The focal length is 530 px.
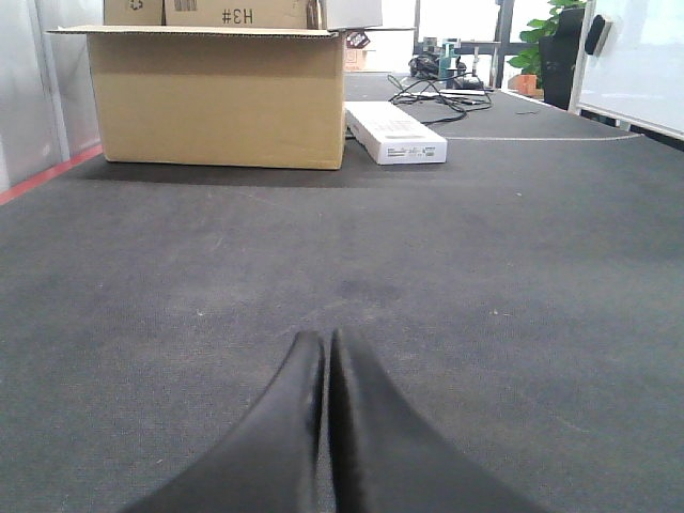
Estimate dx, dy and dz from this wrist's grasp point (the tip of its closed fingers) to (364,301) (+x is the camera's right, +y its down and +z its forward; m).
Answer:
(0.034, 0.038, 0.403)

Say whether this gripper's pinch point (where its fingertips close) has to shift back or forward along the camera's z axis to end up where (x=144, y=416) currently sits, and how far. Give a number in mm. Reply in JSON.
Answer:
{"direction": "forward", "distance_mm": 248}

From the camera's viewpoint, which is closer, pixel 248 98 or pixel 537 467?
pixel 537 467

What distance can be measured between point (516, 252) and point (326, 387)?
1.532ft

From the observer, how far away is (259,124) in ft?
3.20

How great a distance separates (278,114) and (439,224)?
39.7 centimetres

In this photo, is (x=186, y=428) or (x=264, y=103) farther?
(x=264, y=103)

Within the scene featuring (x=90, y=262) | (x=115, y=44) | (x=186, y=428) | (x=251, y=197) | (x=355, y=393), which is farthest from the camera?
(x=115, y=44)

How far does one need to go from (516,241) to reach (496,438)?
1.220 ft

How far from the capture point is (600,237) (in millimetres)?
692

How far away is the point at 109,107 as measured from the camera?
0.98 m

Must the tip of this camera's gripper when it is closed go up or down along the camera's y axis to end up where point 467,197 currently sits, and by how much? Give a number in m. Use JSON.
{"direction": "up", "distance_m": 0.088}

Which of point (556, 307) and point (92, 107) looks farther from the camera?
point (92, 107)

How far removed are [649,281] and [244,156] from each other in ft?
2.26

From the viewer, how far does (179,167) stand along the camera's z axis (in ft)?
3.30

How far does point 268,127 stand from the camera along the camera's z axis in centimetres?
97.6

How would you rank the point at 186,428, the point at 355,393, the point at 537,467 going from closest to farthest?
the point at 355,393 → the point at 537,467 → the point at 186,428

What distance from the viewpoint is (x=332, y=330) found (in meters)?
0.47

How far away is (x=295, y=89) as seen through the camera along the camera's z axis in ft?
3.11

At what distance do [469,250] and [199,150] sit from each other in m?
0.57

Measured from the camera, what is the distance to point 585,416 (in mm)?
372

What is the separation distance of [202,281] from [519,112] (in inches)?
55.71

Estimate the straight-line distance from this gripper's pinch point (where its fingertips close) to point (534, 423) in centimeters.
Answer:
29.9

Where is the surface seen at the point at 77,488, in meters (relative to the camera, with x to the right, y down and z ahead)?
(-0.147, 0.149, 0.311)

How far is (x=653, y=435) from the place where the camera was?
0.36 meters

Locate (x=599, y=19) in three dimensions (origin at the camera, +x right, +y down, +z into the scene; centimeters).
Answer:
(78.5, -62.5, 155.9)

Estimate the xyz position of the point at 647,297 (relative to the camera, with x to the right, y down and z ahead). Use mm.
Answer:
(319, 65, 538)
